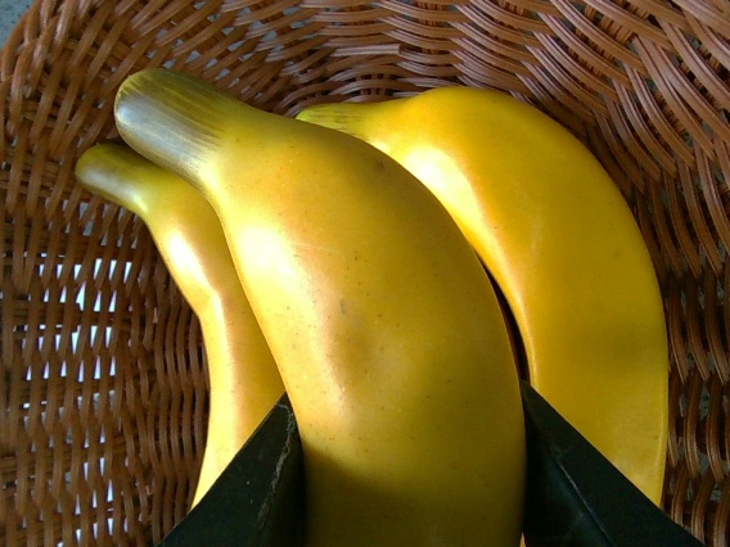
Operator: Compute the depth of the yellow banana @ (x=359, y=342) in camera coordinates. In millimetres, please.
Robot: It's 74 mm away.
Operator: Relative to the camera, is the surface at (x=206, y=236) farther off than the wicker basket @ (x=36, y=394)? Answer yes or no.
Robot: no
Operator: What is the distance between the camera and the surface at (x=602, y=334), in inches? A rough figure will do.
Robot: About 5 in from the camera.
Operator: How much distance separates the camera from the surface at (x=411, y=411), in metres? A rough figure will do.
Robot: 0.07 m from the camera.
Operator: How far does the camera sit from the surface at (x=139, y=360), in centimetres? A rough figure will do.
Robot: Maybe 19 cm.
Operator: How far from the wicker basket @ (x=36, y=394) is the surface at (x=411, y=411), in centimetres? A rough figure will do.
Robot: Somewhere around 15 cm.
